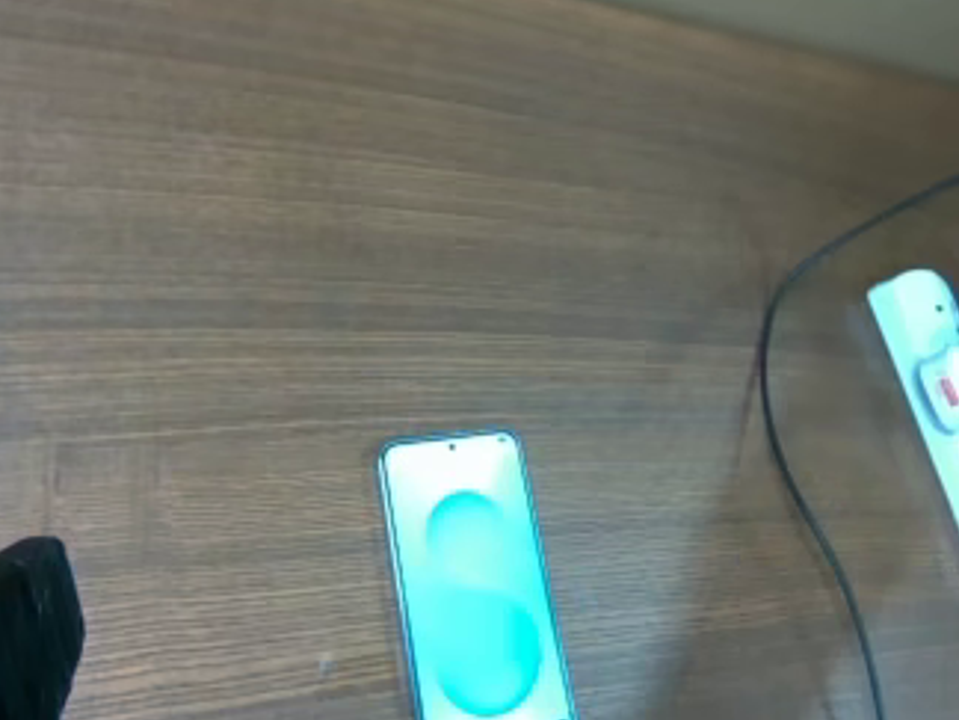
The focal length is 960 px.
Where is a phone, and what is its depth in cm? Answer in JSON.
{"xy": [495, 703], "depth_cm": 40.7}
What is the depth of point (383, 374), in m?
0.451
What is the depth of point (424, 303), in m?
0.478
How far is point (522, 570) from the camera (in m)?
0.438
